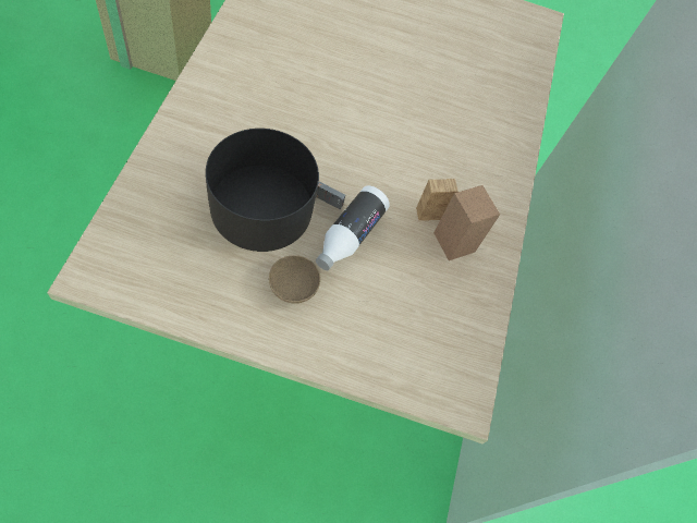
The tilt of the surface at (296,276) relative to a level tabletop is 0°.
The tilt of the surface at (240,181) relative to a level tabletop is 0°.
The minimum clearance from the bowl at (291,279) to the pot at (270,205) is 31 mm.
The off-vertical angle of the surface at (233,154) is 1°.
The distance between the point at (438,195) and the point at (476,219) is 104 mm.
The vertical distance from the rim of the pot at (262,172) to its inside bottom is 106 mm.
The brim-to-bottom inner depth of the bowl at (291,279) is 23 mm.
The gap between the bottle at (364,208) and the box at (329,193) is 15 mm.
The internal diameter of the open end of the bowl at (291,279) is 86 mm.
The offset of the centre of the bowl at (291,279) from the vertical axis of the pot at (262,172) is 172 mm.
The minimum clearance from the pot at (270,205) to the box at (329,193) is 7 mm.
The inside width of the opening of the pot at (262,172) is 191 mm.
